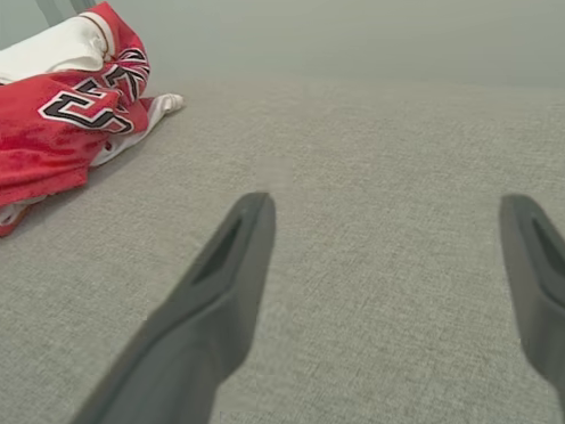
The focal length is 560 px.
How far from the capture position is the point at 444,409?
0.20 m

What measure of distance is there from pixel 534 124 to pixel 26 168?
328 mm

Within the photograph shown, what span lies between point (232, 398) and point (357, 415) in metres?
0.05

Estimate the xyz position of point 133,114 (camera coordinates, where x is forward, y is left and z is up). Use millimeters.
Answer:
(454, 114, 77)

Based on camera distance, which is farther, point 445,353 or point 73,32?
point 73,32

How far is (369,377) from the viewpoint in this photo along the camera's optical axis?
21.9 centimetres

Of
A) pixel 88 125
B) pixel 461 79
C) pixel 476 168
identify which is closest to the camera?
pixel 476 168

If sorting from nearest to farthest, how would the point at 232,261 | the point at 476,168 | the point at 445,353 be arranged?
1. the point at 232,261
2. the point at 445,353
3. the point at 476,168

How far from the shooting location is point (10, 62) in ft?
1.40

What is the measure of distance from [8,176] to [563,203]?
1.087 feet

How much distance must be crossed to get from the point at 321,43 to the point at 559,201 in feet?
2.04

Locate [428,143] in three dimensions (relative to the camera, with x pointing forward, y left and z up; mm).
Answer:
(339, -91, 42)

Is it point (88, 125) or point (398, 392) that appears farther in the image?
point (88, 125)

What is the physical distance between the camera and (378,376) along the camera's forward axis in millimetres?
217

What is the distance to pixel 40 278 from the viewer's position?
0.34m

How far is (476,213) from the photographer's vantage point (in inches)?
10.63

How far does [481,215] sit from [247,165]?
0.16 m

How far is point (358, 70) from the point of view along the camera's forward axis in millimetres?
811

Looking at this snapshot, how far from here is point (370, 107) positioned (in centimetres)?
40.4

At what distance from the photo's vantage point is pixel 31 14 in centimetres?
96.4

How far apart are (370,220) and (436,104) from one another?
0.469ft

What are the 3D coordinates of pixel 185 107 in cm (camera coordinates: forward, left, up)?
(50.5, 8.4, 9.2)

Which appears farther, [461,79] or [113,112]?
[461,79]
